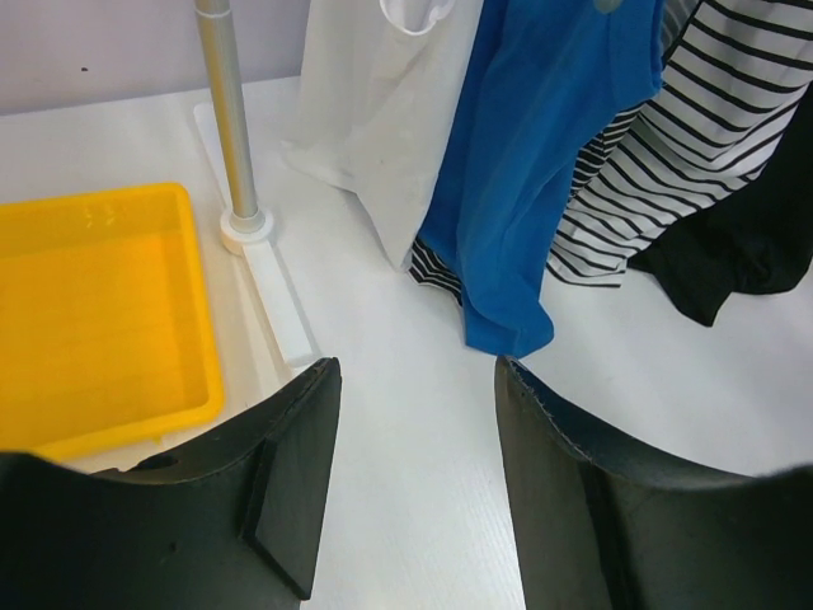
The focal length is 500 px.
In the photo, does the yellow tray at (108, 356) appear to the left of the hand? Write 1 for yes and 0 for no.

1

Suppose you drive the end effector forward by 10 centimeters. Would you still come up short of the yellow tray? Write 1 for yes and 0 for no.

1

